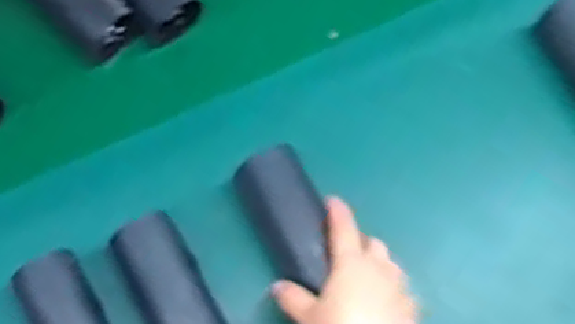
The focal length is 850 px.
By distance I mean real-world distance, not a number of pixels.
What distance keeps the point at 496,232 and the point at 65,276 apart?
1.221 feet

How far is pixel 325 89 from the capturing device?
2.665 ft

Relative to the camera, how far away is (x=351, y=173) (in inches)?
31.09

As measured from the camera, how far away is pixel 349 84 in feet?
2.675

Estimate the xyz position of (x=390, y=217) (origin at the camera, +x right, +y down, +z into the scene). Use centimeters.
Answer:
(8.8, 4.9, 77.3)

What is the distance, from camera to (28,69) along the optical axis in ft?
2.779

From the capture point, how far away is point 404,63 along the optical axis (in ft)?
2.703

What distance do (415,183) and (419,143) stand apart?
0.039 metres

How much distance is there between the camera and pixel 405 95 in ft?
2.681

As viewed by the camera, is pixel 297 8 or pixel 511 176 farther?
pixel 297 8

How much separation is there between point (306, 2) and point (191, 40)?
0.125 meters

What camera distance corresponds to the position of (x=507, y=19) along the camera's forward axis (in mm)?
825

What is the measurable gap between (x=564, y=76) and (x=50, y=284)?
0.488m

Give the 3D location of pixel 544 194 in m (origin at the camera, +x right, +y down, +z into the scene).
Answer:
(0.217, 0.028, 0.784)

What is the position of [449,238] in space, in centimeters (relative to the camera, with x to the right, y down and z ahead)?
(13.6, 6.6, 76.8)

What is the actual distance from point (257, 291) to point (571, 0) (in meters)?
0.383

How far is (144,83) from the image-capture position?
34.52 inches

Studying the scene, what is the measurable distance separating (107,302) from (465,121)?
372 millimetres

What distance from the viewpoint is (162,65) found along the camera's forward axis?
2.874ft
